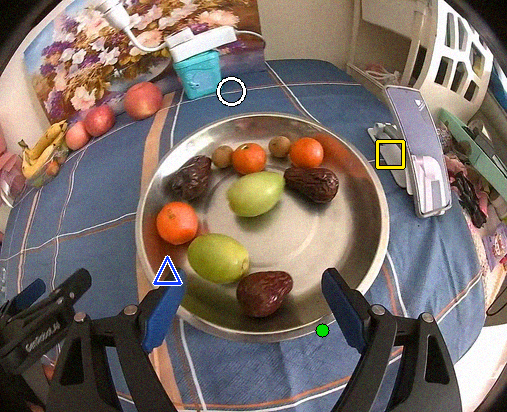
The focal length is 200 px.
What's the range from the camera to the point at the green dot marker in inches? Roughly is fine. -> 5 inches
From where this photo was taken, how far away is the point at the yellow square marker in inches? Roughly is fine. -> 8 inches
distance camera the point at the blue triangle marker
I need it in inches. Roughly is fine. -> 6 inches
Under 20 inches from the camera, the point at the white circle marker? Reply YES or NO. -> YES
